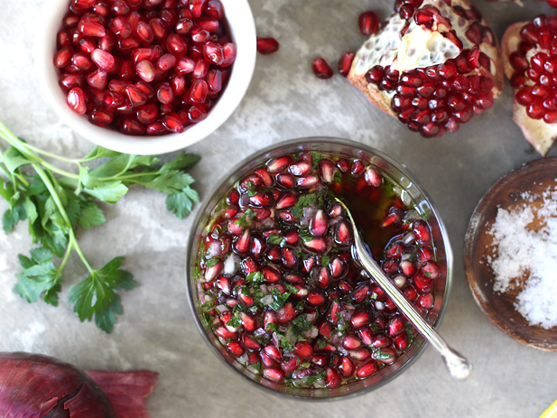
Operator: I want to know how far the pile of white salt @ [555, 256] is from the camera. (in mm) Answer in a sentence.
Robot: The depth at the pile of white salt @ [555, 256] is 326 millimeters.
Operator: I want to know how far the glass bowl @ [407, 199] is from the camera. (in mm) Answer in a sentence.
Robot: From where the picture was taken, the glass bowl @ [407, 199] is about 303 millimeters away.
Operator: What's the depth of the spot at [327, 101] in this frame? (in mm) Answer in a sentence.
Robot: From the lens, the spot at [327, 101] is about 336 millimeters away.
Operator: I need the actual distance from the metal spoon @ [405, 306] to the halved pomegranate @ [551, 69], not the on-screen one. (in mm) Answer in a sentence.
Robot: The real-world distance between the metal spoon @ [405, 306] and the halved pomegranate @ [551, 69] is approximately 122 millimeters.
Operator: Please compare the metal spoon @ [405, 306] and the spot at [523, 375] and say which is nearer to the camera. Answer in a sentence.
Robot: From the camera's viewpoint, the closer of the metal spoon @ [405, 306] and the spot at [523, 375] is the metal spoon @ [405, 306].
